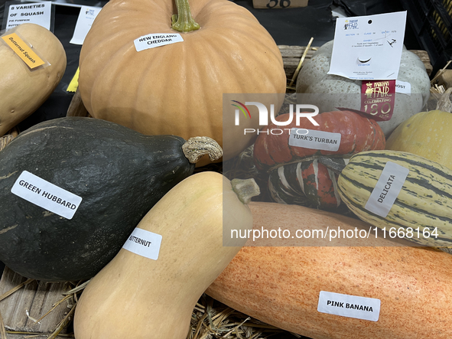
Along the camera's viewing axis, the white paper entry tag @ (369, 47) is 70.6 cm out.
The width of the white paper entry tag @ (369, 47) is 10.7 cm.
